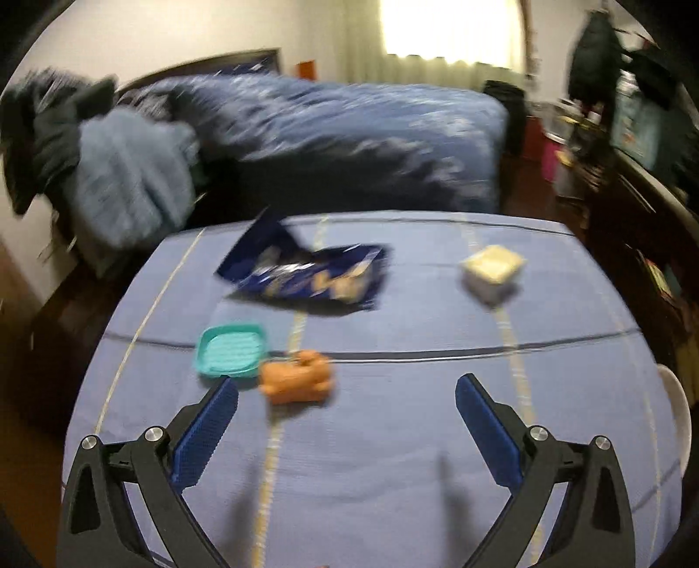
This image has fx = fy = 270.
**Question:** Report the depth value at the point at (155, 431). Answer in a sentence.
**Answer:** From the viewpoint of this photo, the point at (155, 431) is 62 mm away.

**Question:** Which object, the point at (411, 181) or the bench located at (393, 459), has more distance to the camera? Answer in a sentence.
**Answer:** Between the bench located at (393, 459) and the point at (411, 181), the one that lies farther from the camera is the point at (411, 181).

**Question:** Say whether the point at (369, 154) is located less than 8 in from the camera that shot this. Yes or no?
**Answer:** No.

